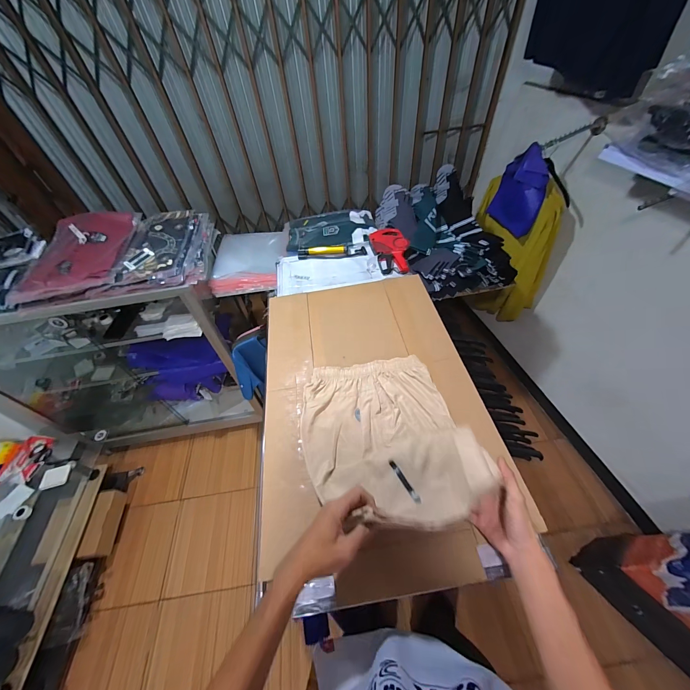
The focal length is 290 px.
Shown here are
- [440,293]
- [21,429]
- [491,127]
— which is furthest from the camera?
[491,127]

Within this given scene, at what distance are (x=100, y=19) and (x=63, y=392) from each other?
1770mm

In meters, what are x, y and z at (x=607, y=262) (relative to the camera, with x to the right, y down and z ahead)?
(1.137, -0.359, 1.257)

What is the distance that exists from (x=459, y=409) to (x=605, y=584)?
1200 mm

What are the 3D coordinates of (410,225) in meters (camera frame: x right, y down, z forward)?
(0.248, -0.450, 1.094)

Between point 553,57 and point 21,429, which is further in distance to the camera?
point 21,429

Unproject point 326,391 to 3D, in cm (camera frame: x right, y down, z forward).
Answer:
(-4.6, 11.4, 70.7)

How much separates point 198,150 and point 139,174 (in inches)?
17.43

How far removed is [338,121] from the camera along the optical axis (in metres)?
1.714

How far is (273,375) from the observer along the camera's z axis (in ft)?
2.494

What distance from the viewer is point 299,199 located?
1.984 meters

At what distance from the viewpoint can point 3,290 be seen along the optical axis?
0.963 metres

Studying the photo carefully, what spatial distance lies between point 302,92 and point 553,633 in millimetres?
2208

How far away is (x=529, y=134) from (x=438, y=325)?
1.398m

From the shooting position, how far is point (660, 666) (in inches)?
39.75

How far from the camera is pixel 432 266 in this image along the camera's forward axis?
959 millimetres

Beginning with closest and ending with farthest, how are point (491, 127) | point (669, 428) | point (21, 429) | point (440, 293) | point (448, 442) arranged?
point (448, 442) → point (440, 293) → point (669, 428) → point (21, 429) → point (491, 127)

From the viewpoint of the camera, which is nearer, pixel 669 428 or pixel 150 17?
pixel 669 428

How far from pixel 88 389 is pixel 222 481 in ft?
2.976

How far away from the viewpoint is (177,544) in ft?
4.556

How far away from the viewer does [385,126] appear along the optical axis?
1.752 metres

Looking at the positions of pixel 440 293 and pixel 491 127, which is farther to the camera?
pixel 491 127

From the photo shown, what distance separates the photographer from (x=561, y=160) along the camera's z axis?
1356 mm
